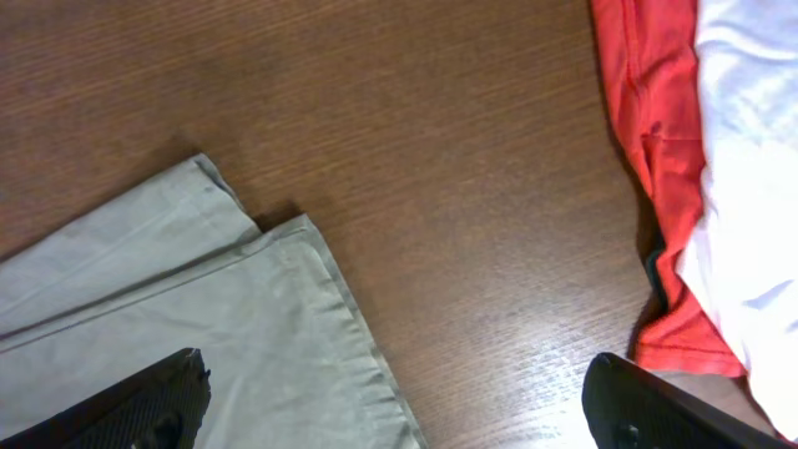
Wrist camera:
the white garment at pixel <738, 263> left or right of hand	Right
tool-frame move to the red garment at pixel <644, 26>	13.6 cm right, 7.8 cm up, 17.5 cm forward
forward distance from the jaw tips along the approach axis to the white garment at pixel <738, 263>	12.8 cm
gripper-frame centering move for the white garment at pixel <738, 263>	19.5 cm right, 4.5 cm down
